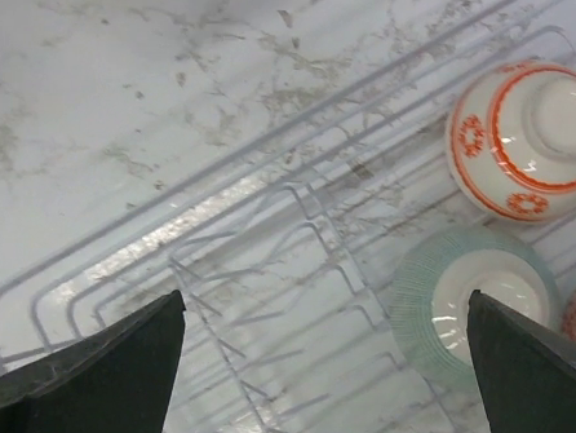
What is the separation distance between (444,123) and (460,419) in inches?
8.52

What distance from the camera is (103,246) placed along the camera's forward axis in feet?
1.251

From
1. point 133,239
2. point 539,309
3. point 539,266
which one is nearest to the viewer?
point 539,309

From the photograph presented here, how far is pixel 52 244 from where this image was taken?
385 millimetres

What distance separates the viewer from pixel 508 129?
0.984ft

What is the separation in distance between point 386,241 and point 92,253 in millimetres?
216

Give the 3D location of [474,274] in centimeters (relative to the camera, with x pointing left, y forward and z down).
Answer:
(-10.9, 28.5, 3.4)

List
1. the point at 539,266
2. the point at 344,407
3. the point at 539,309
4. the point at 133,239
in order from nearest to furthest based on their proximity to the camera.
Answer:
the point at 539,309 < the point at 539,266 < the point at 344,407 < the point at 133,239

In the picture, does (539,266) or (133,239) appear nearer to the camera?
(539,266)

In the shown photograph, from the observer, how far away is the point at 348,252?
365 mm

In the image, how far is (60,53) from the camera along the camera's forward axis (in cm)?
40.2

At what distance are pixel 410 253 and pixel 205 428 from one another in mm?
190

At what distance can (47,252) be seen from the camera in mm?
384

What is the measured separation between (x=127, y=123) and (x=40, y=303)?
5.76 inches

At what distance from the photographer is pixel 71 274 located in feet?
1.249

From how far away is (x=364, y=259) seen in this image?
1.197 feet

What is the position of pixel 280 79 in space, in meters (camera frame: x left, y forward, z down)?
(0.005, 0.387, -0.103)

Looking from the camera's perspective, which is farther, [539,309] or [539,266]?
[539,266]

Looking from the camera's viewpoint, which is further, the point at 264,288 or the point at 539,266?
the point at 264,288

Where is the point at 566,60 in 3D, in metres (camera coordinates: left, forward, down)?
(-0.212, 0.372, -0.120)

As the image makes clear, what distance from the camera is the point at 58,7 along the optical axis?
0.407 meters

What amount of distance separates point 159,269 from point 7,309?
0.115 metres

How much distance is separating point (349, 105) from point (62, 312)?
26.0 cm
